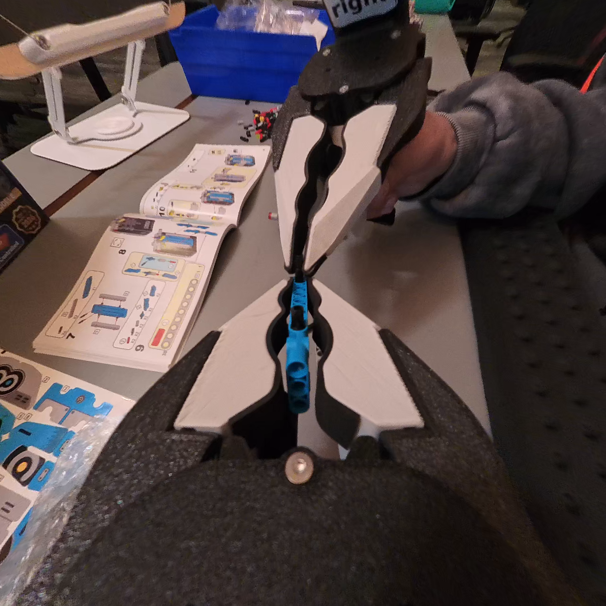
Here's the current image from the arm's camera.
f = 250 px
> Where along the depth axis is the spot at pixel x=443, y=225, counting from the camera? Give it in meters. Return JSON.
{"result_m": 0.310}
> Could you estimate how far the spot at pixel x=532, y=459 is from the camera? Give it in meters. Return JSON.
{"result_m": 0.159}
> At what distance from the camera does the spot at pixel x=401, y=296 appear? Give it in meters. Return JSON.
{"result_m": 0.251}
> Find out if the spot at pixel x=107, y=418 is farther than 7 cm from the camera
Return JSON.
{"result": true}
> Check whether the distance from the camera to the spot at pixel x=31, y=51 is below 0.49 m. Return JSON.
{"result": true}
